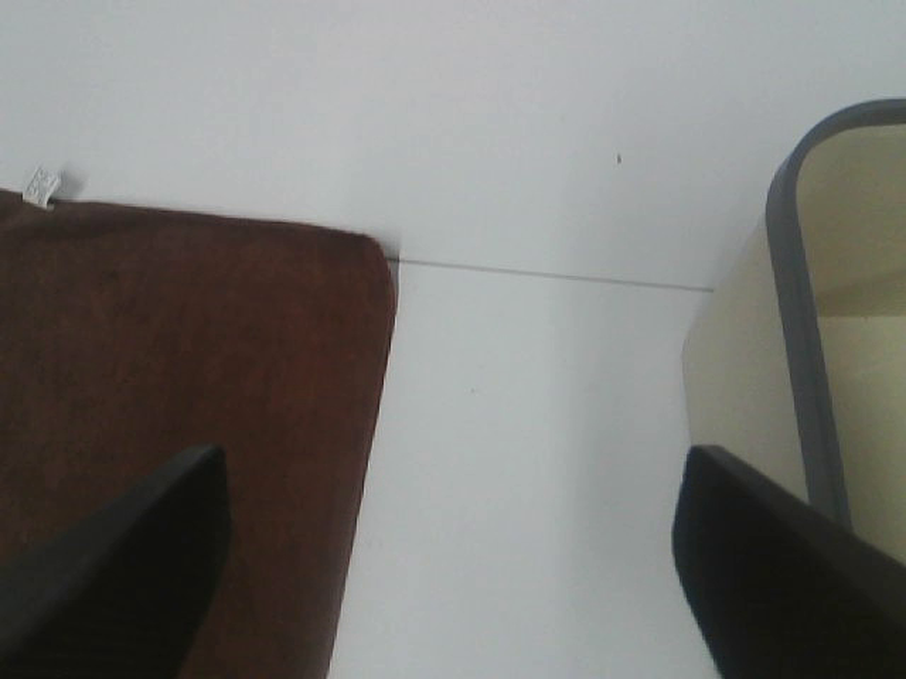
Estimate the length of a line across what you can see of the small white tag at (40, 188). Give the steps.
True size ≈ 2.5 cm
Edges: (35, 203), (47, 172)
Size in pixels = √((47 - 35)² + (203 - 172)²) = 33 px
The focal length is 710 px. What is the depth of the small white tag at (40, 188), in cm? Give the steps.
Depth = focal length · true size / size in pixels = 710 · 2.5 / 33 = 53.8 cm
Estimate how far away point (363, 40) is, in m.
0.54
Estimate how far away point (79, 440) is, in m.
0.46
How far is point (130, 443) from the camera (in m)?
0.46
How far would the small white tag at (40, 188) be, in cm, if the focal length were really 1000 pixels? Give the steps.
Depth = focal length · true size / size in pixels = 1000 · 2.5 / 33 = 75.8 cm
